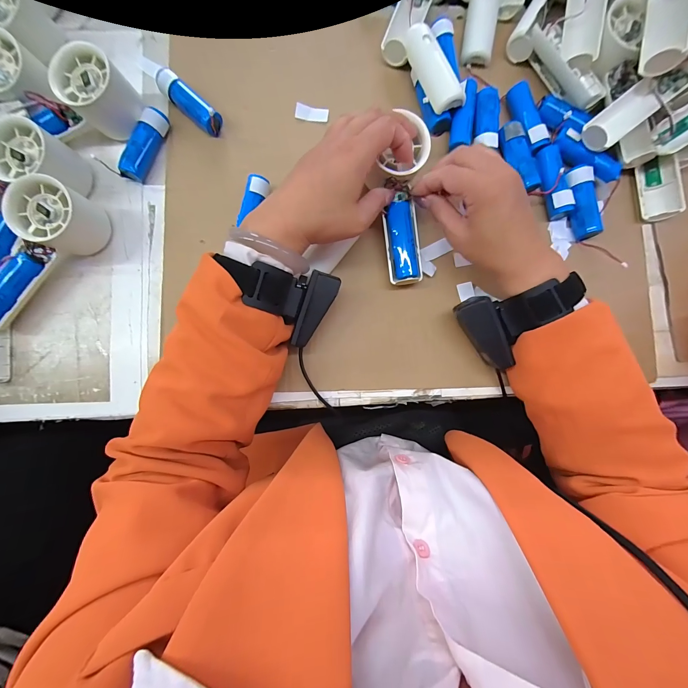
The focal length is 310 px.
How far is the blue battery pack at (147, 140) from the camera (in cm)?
31.6
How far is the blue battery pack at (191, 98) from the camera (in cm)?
32.0
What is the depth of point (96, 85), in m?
0.272
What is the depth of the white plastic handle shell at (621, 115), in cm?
30.4
